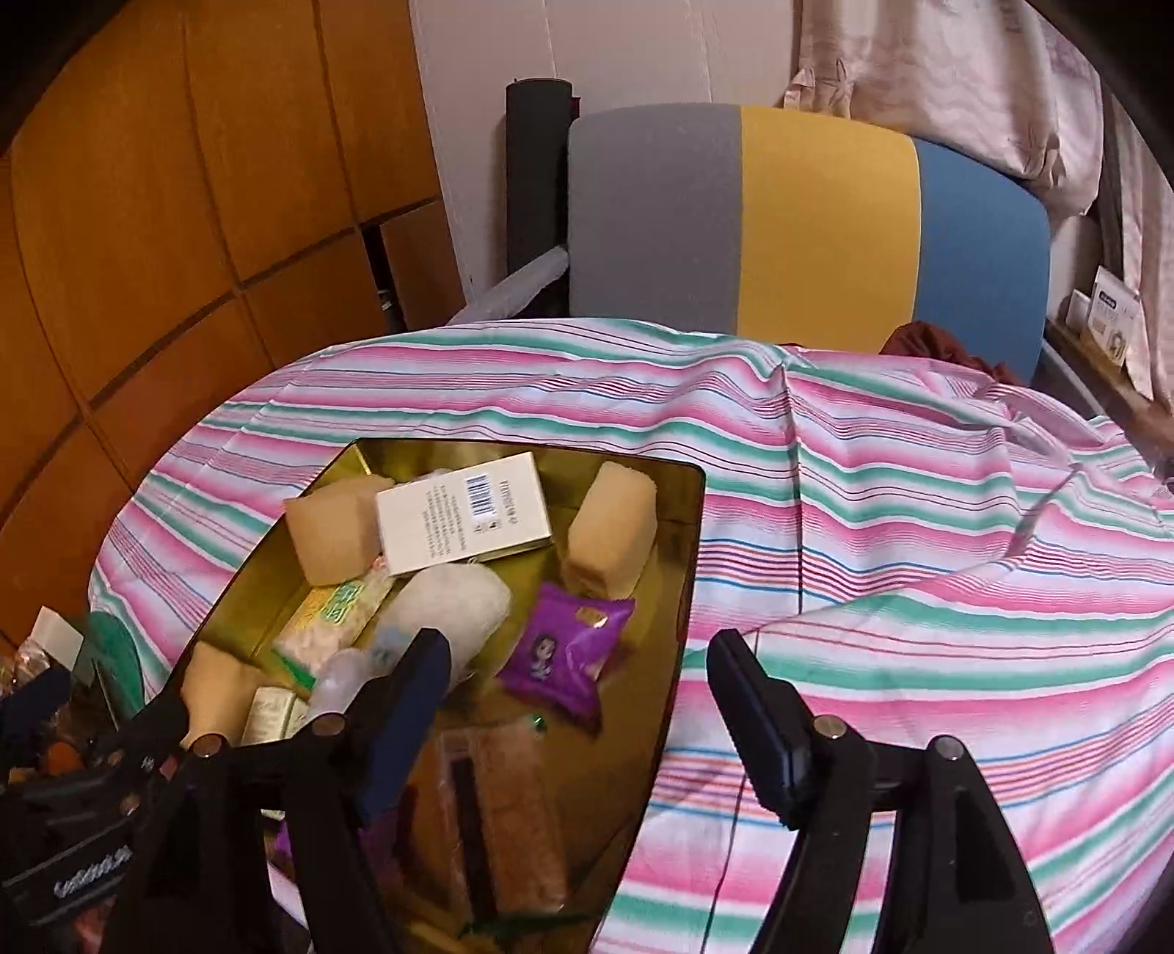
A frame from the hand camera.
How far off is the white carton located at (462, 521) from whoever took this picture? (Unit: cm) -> about 25.0 centimeters
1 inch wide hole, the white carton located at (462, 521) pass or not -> no
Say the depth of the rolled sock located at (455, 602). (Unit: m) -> about 0.227 meters
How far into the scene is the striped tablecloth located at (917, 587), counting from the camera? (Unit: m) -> about 0.221 meters
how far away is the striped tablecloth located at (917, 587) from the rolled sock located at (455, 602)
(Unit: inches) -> about 10.9 inches
